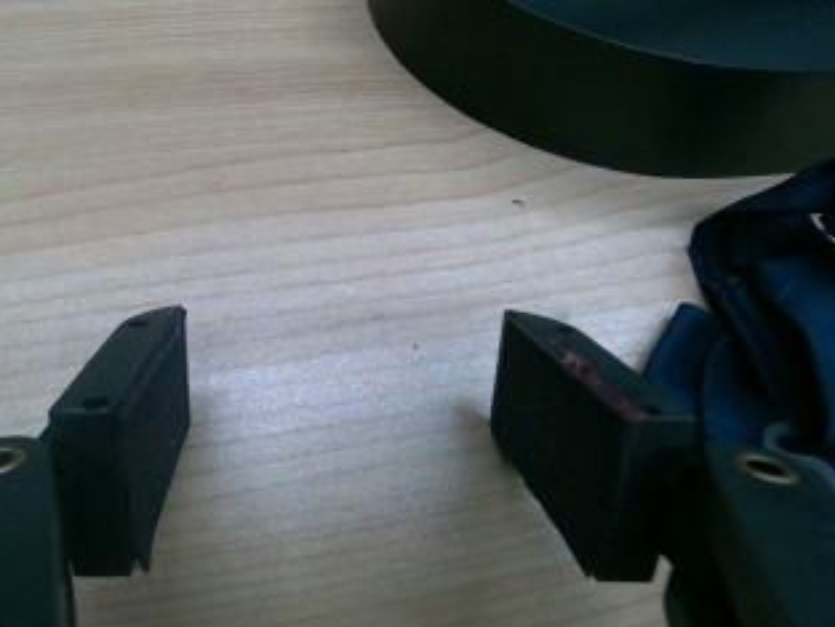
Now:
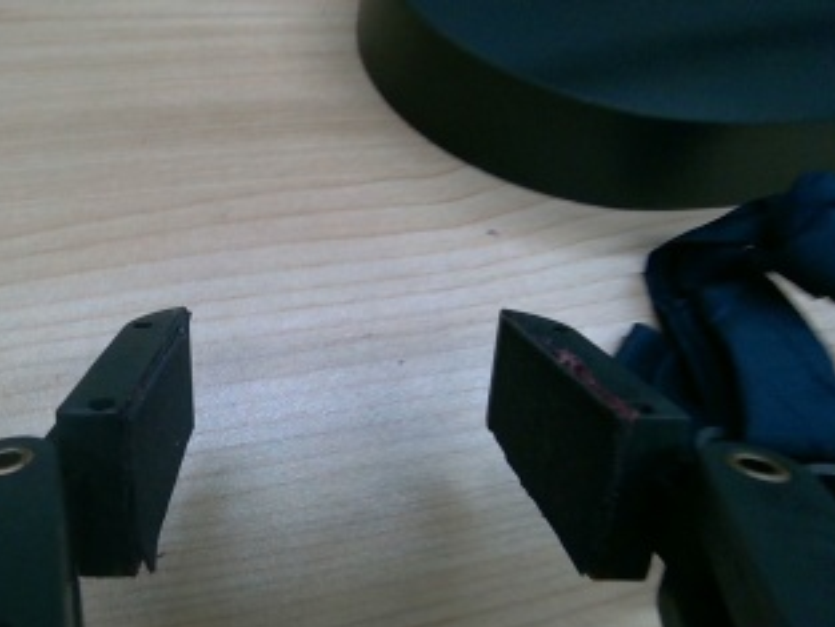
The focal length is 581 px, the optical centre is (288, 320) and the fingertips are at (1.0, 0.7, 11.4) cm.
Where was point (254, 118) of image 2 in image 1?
[254, 78]
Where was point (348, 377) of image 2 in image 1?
[355, 363]
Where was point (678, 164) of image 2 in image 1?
[727, 123]
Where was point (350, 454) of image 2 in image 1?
[357, 451]
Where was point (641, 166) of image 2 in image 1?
[688, 127]
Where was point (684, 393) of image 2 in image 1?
[742, 380]
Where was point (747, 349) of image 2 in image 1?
[819, 331]
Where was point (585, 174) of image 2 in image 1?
[623, 137]
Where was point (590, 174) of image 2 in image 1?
[629, 137]
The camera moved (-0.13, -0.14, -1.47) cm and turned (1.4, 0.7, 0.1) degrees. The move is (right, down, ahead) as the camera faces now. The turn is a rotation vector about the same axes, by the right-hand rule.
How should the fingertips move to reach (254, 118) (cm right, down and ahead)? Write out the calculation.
In image 1: (254, 78)
Lens distortion: small
Corrected for the turn = (254, 78) rotated by (-1.4, -0.7, -0.1) degrees = (247, 94)
Shift in y = 94 - 118 = -24 px
Pixels from centre = 94 - 320 = -226 px
Depth = (focal length · move down - pixels from centre · move ahead) / shift = (581 · (-0.14) - (-226) · (-1.47)) / (-24) = (-81.34 - 332.22) / (-24) = -413.56 / (-24) = 17.2 cm
Right of the camera = (x - centre x) · depth / focal length = (254 - 288) · 17.2 / 581 = -1.0 cm
Down from the camera = (y - centre y) · depth / focal length = (118 - 320) · 17.2 / 581 = -6.0 cm
From the fingertips = (right, down, depth) - fingertips = (-1.0, -6.0, 17.2) - (1.0, 0.7, 11.4) = (-2.0, -6.7, 5.8) cm
Between the fingers? no
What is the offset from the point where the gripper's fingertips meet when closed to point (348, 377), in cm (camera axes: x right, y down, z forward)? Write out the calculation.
In image 1: (355, 363)
Lens distortion: small
Corrected for the turn = (355, 363) rotated by (-1.4, -0.7, -0.1) degrees = (348, 377)
Shift in x = 348 - 348 = 0 px, too small to triangulate
Depth ≈ 12.8 cm
Right of the camera = (x - centre x) · depth / focal length = (348 - 288) · 12.8 / 581 = 1.3 cm
Down from the camera = (y - centre y) · depth / focal length = (377 - 320) · 12.8 / 581 = 1.3 cm
From the fingertips = (right, down, depth) - fingertips = (1.3, 1.3, 12.8) - (1.0, 0.7, 11.4) = (0.3, 0.6, 1.4) cm
Between the fingers? maybe
